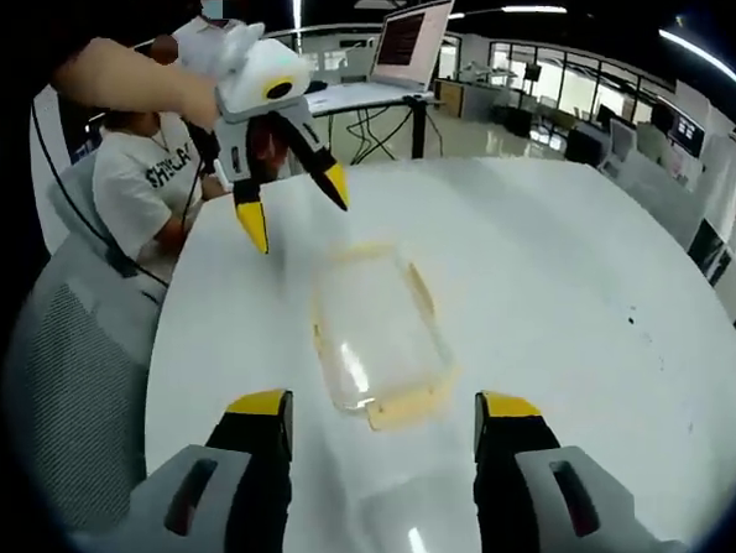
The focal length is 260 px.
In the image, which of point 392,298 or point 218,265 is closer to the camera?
point 392,298

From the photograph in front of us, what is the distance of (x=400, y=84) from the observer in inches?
19.58

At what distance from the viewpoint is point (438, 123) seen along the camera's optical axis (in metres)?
3.745

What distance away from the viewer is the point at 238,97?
14.8cm

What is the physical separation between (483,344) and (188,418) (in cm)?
28.9

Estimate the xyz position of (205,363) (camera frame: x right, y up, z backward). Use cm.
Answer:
(-16.5, -8.6, -21.8)

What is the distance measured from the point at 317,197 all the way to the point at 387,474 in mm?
403

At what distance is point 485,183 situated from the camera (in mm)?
455

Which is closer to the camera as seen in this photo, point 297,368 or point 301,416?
point 301,416

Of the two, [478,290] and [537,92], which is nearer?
[478,290]

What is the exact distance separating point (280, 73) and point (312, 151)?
0.295ft

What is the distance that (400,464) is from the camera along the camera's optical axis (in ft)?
0.513

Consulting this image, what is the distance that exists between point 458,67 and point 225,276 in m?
6.102

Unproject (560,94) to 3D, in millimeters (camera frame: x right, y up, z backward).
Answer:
(3656, 3548, -3054)

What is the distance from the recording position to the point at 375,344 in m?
0.231

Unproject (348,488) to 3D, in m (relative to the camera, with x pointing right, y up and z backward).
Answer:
(-0.016, -0.154, -0.145)

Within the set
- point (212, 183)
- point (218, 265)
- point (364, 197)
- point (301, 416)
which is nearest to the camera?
point (301, 416)

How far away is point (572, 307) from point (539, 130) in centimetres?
501.0

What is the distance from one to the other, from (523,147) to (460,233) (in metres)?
3.989

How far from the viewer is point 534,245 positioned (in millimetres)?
321

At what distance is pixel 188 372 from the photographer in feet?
0.685

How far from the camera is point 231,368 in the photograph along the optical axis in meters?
0.215

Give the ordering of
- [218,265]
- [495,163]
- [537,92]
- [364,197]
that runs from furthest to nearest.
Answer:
[537,92] > [495,163] > [364,197] > [218,265]
